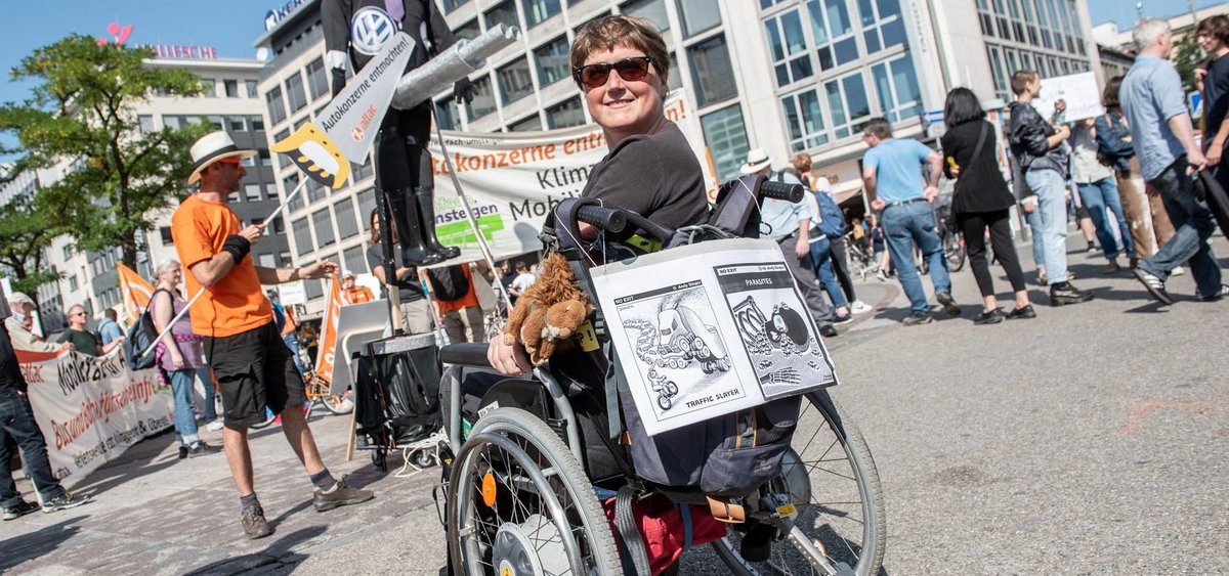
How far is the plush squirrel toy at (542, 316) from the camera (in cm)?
224.6
